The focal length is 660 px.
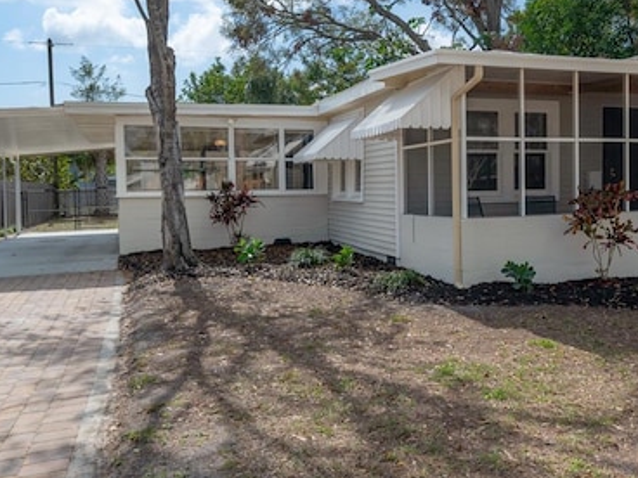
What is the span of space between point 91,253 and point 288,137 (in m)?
5.02

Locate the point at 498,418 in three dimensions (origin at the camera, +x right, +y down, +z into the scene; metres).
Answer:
(1.13, 1.13, 4.13)

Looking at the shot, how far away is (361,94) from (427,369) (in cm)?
719

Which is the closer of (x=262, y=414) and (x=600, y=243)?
(x=262, y=414)

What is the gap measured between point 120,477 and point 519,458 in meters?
2.14

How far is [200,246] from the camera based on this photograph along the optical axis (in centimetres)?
1407

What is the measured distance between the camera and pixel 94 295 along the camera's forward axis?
390 inches

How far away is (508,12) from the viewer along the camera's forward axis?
2235cm

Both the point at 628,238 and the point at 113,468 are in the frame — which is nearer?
the point at 113,468

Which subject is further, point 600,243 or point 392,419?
point 600,243

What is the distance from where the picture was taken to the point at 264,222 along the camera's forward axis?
1439cm

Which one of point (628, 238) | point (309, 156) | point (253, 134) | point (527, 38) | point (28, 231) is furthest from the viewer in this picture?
point (28, 231)

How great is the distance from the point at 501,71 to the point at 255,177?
685cm

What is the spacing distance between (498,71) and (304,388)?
18.7ft

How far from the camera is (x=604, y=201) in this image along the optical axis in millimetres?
8218

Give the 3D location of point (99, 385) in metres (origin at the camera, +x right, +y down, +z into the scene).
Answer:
(-1.73, 1.16, 5.62)

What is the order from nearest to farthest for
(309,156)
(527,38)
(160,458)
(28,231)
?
(160,458) → (309,156) → (527,38) → (28,231)

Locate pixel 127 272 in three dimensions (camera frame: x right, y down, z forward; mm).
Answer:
(-3262, 567, 11968)

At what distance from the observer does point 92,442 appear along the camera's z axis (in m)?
4.41

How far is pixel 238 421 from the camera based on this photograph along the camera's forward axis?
4372 millimetres

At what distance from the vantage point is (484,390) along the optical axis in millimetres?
4684

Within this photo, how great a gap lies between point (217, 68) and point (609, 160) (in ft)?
95.5

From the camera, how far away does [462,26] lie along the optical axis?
23173 mm
